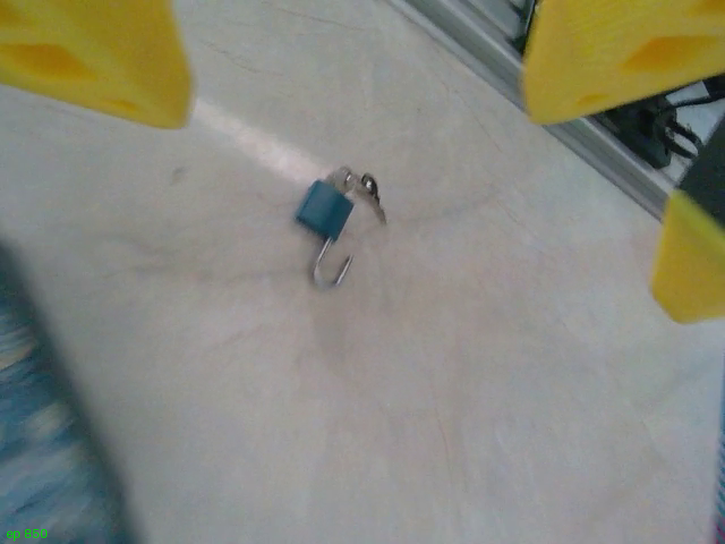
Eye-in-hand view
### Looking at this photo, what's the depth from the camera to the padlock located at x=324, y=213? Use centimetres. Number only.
23.0

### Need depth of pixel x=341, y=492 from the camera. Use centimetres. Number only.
23.0

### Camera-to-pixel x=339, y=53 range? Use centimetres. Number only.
25.7

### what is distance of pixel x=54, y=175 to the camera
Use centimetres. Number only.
18.4

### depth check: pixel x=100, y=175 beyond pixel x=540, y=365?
No

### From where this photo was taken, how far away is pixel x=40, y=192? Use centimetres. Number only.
18.1

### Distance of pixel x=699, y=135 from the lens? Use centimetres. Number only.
45.3

